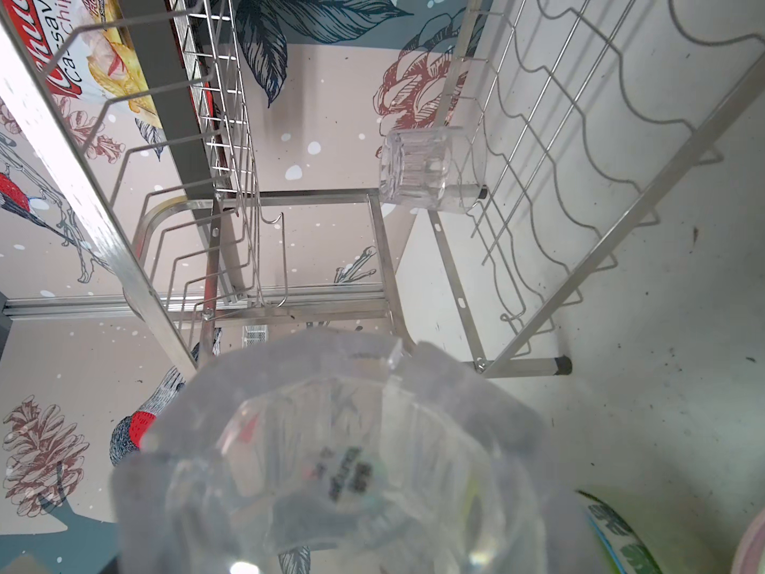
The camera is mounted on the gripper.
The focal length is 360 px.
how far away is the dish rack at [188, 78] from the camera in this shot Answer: Its depth is about 34.6 cm.
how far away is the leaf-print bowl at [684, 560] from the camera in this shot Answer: Its depth is about 18.7 cm.
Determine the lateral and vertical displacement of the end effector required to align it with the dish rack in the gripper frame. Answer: About 13.6 cm to the left and 12.2 cm up.
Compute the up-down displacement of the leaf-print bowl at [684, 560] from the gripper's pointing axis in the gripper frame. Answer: Estimate: 10.3 cm down.
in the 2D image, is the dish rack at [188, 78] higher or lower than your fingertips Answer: The dish rack at [188, 78] is higher in the 2D image.
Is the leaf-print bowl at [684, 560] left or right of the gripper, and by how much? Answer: Looks like 18.4 cm to the right.
